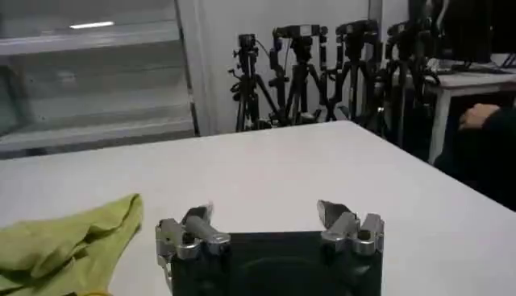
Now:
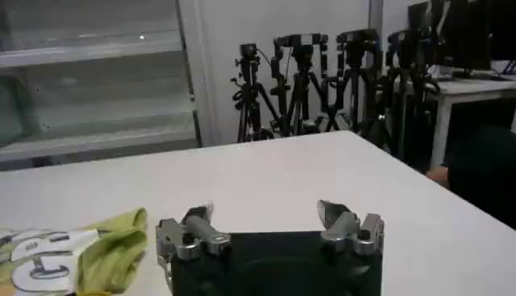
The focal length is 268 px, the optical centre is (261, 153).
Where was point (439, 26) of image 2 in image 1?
[439, 19]
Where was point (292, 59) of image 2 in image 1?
[291, 50]
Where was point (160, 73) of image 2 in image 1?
[157, 64]
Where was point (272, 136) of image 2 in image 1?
[270, 127]
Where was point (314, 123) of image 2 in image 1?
[312, 116]
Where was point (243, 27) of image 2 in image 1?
[241, 18]
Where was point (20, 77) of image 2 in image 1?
[13, 67]
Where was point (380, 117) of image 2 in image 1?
[379, 109]
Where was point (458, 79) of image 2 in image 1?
[457, 72]
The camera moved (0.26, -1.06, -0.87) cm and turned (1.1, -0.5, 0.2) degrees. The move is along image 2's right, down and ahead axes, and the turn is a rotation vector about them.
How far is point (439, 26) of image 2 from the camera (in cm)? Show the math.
Match in image 1: (439, 19)
Lens distortion: small
Without the rotation = (439, 19) rotated by (-1.1, 0.5, -0.2) degrees = (440, 24)
Disparity in y = 24 - 26 = -2 px, too small to triangulate
Estimated depth ≈ 137.9 cm
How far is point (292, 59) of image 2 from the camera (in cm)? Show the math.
Match in image 1: (291, 50)
Lens distortion: small
Without the rotation = (291, 50) rotated by (-1.1, 0.5, -0.2) degrees = (293, 56)
Disparity in y = 56 - 59 = -3 px, too small to triangulate
Estimated depth ≈ 138.8 cm
